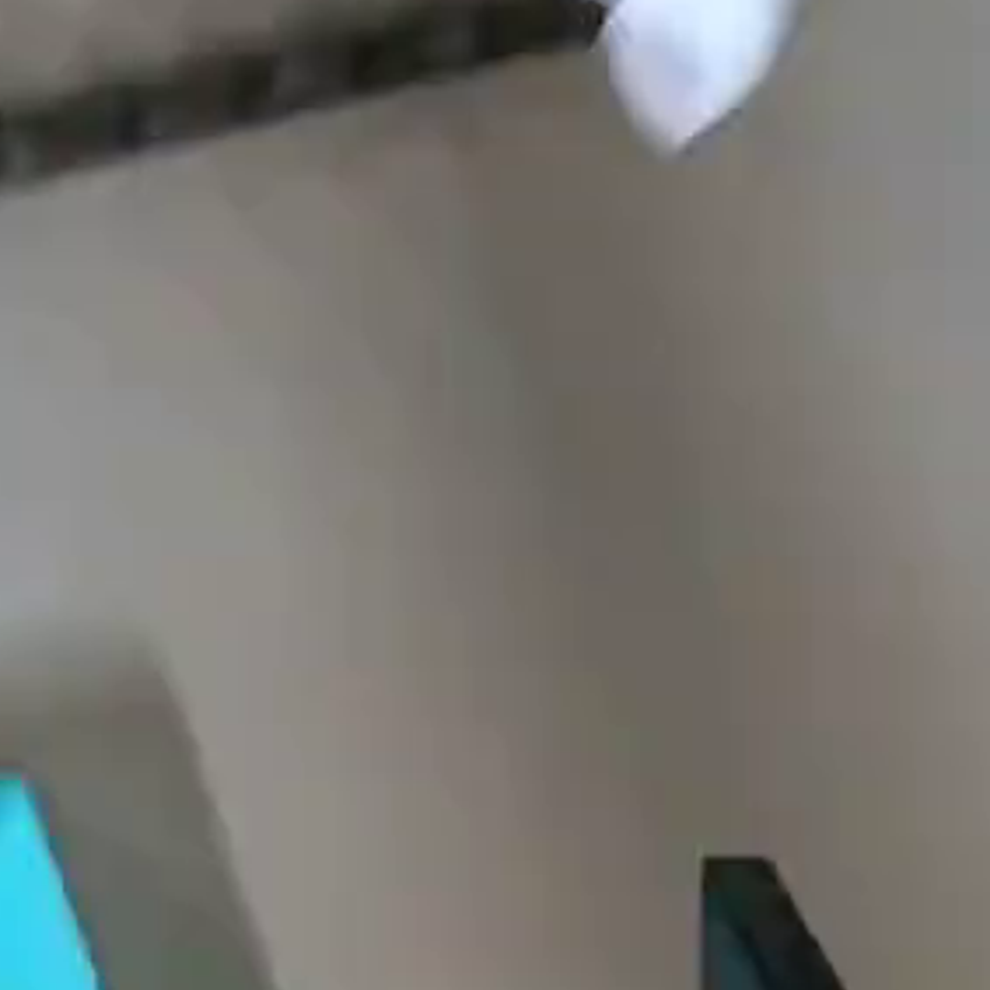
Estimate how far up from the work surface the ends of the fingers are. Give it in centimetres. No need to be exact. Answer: about 33 cm
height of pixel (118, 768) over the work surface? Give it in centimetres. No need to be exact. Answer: about 0 cm
